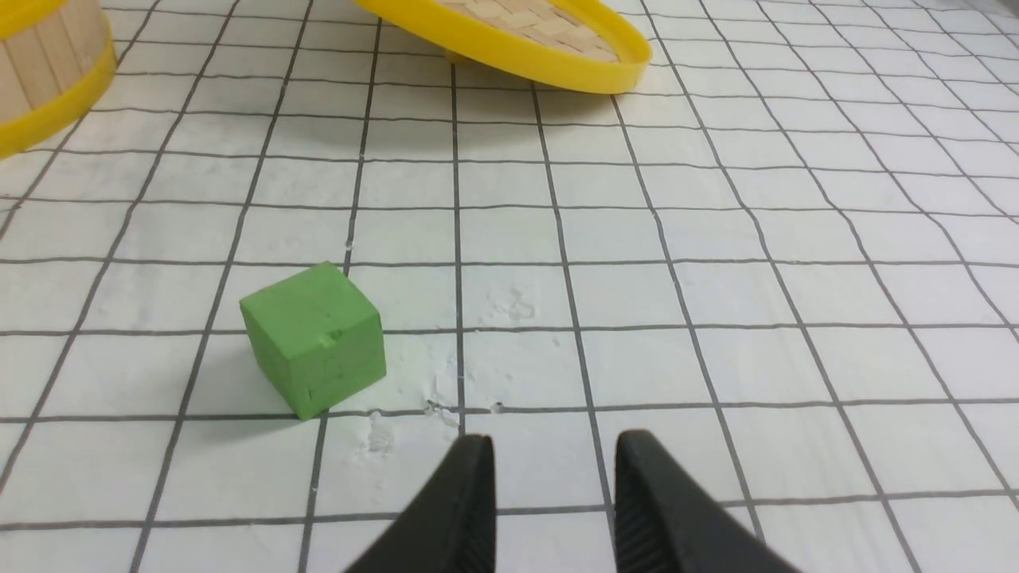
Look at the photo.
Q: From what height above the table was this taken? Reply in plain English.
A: It's 0.210 m up.
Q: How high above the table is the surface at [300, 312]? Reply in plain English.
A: Its height is 0.036 m.
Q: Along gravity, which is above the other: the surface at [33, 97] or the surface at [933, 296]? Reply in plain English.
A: It's the surface at [33, 97].
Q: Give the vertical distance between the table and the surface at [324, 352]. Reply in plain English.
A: It's 0.031 m up.
